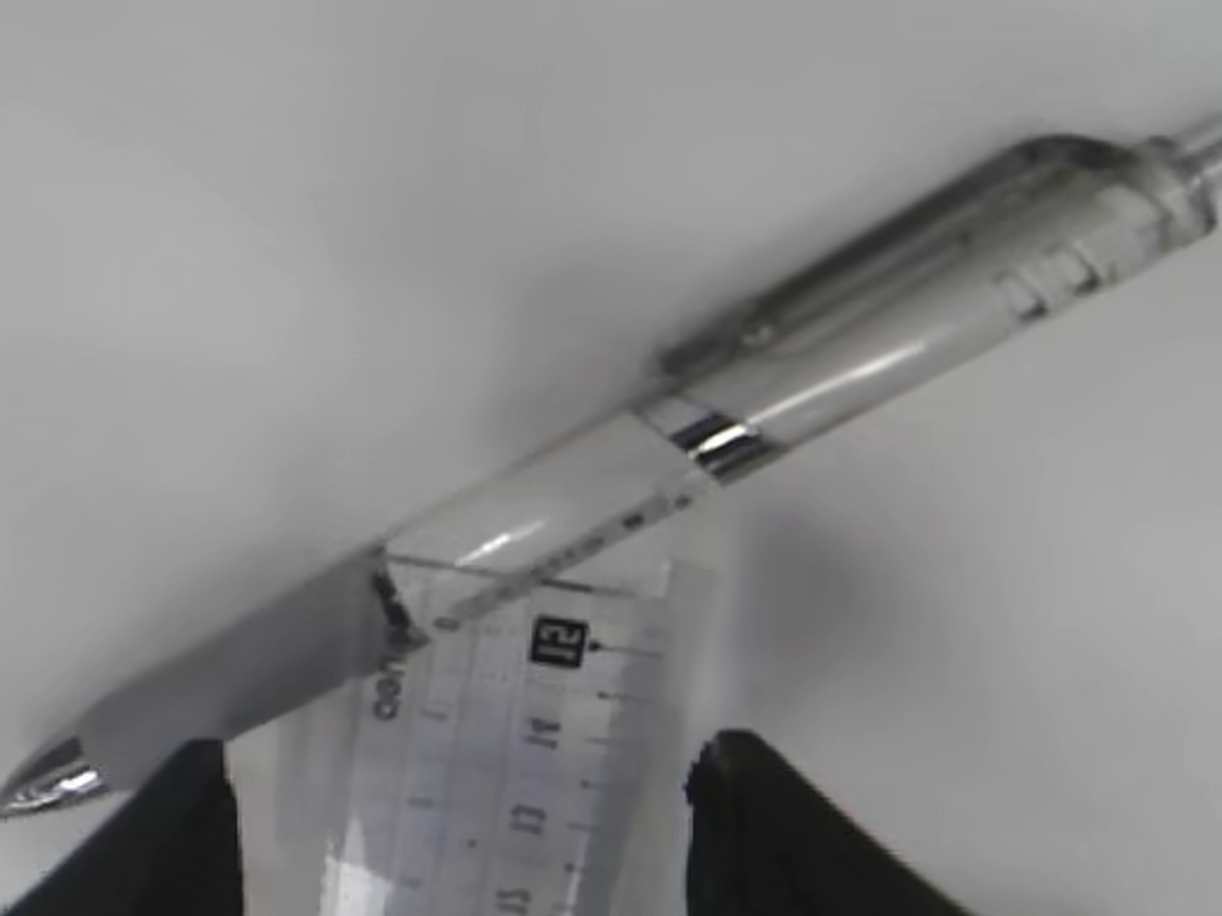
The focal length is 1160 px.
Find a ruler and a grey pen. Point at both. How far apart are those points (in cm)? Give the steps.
Ruler: pixel (497, 746), depth ≈ 11.5 cm
Grey pen: pixel (1066, 214), depth ≈ 10.9 cm
Offset across the image ≈ 7.3 cm
Depth offset = 11.5 - 10.9 = 0.6 cm
Straight-line distance = √(offset across the image² + depth offset²) = √(7.3² + 0.6²) = 7.3 cm
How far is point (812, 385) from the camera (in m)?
0.117
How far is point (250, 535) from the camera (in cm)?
13.1
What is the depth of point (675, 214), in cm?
11.8
